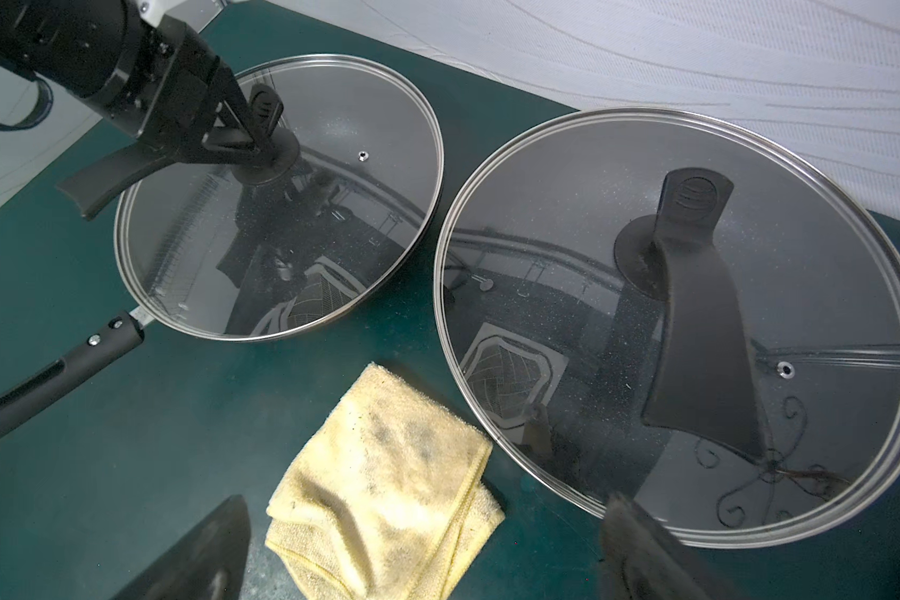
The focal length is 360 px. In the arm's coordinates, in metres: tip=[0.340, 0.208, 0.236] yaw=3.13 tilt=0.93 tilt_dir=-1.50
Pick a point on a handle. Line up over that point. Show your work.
Handle: pixel (96, 185)
Where the gripper would land: (446, 512)
Gap right in the image ~ -0.230 m
Gap up in the image ~ 0.184 m
Image right, in the arm's axes = (cos(yaw), sin(yaw)) = (cos(3.13), sin(3.13)) = (-1.000, 0.012)
Image up, in the arm's axes = (-sin(yaw), cos(yaw)) = (-0.012, -1.000)
Move = gap right * image right + gap up * image up = -0.230 * (-1.000, 0.012) + 0.184 * (-0.012, -1.000) = (0.228, -0.187) m
Target = tip + move = (0.340, 0.208) + (0.228, -0.187) = (0.568, 0.021) m
Distance to move = sqrt(0.228**2 + (-0.187)**2) = 0.295 m
Already lined up (within 0.02 m)? 0.295 >= 0.02, so no
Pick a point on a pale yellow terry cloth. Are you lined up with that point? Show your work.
Pale yellow terry cloth: pixel (383, 511)
Where the gripper would land: (446, 512)
Gap right in the image ~ -0.051 m
Gap up in the image ~ -0.001 m
Image right, in the arm's axes = (cos(yaw), sin(yaw)) = (cos(3.13), sin(3.13)) = (-1.000, 0.012)
Image up, in the arm's axes = (-sin(yaw), cos(yaw)) = (-0.012, -1.000)
Move = gap right * image right + gap up * image up = -0.051 * (-1.000, 0.012) + (-0.001) * (-0.012, -1.000) = (0.051, 0.000) m
Target = tip + move = (0.340, 0.208) + (0.051, 0.000) = (0.391, 0.208) m
Distance to move = sqrt(0.051**2 + 0.000**2) = 0.051 m
Lined up (within 0.02 m)? 0.051 >= 0.02, so no
